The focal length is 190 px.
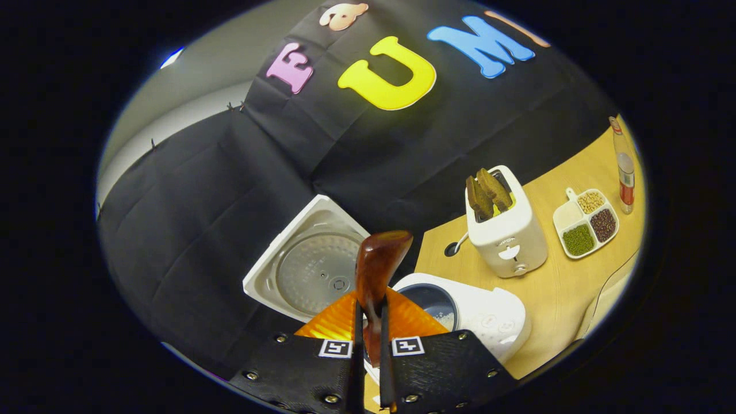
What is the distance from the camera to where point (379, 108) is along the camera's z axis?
0.628 meters

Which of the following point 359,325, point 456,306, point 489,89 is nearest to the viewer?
point 359,325

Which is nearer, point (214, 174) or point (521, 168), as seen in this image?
point (521, 168)

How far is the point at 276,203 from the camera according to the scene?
0.878 metres

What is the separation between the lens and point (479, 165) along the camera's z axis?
0.607 m

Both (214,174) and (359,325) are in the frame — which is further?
(214,174)

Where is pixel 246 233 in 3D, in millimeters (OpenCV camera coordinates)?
(-573, 128, 722)

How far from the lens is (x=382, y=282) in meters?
0.099

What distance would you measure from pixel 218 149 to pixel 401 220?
1.193 m

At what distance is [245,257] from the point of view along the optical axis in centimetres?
67.1

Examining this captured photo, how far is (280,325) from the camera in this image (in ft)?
1.971

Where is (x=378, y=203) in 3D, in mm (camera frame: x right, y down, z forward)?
(41, -35, 925)

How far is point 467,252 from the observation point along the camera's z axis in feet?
1.638

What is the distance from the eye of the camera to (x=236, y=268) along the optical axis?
619 millimetres

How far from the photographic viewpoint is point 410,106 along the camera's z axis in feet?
1.873

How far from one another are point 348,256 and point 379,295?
34.0 centimetres

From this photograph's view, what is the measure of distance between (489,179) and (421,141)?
1.354ft

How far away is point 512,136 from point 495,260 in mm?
519

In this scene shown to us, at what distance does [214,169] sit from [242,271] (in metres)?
0.639

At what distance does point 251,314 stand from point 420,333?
84.3 centimetres

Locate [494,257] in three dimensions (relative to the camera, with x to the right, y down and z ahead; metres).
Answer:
(0.240, 0.106, 0.286)

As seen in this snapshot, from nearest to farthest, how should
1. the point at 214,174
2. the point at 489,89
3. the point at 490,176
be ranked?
1. the point at 490,176
2. the point at 489,89
3. the point at 214,174

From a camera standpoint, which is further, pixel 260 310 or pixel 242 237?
pixel 242 237
